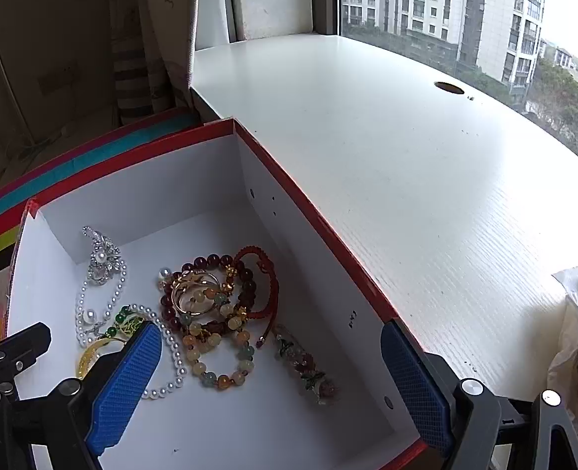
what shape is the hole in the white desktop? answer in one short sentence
it's a round hole that looks oval from this angle.
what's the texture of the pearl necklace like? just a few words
bumpy, with shiny round beads
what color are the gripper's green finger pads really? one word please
blue
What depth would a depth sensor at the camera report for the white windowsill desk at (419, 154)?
267 mm.
